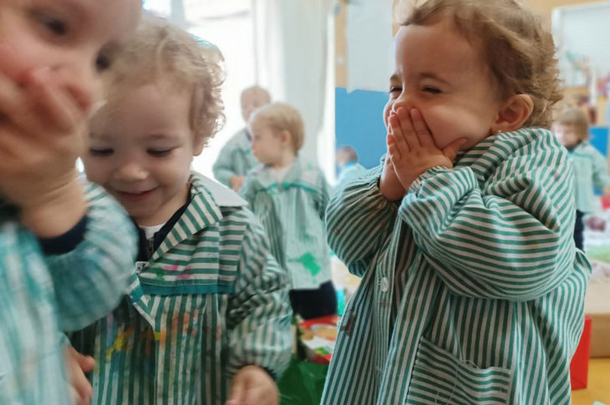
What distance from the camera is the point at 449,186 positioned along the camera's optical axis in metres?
0.56

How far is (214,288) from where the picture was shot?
587mm

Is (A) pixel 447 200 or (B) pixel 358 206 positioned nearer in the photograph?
(A) pixel 447 200

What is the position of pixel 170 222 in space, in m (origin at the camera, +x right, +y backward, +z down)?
(-0.16, -0.60, 0.02)

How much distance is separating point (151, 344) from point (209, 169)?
2007 mm

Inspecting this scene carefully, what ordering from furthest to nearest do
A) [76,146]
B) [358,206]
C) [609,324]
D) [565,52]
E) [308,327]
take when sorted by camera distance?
1. [565,52]
2. [308,327]
3. [609,324]
4. [358,206]
5. [76,146]

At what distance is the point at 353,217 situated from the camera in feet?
2.24

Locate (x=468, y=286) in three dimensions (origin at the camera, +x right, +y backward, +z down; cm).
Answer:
(19, -56, 9)

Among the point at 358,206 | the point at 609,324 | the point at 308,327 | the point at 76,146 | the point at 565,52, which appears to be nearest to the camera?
the point at 76,146

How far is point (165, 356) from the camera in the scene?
562 millimetres

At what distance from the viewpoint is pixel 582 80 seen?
4062 mm

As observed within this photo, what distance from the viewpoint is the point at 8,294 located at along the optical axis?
297 mm

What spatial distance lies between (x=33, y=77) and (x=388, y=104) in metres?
0.51

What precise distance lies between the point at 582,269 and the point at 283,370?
43 cm

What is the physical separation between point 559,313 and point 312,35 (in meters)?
2.73

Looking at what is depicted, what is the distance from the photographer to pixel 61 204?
35 centimetres

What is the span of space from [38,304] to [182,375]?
0.29m

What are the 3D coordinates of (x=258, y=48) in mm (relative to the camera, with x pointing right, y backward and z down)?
(-291, -3117, -964)

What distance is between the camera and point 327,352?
4.23 ft

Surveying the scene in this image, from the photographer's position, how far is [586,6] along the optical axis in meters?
3.94

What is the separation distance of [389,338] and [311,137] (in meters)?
2.48

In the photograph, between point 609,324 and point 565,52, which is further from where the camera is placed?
point 565,52

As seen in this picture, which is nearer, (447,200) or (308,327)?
(447,200)
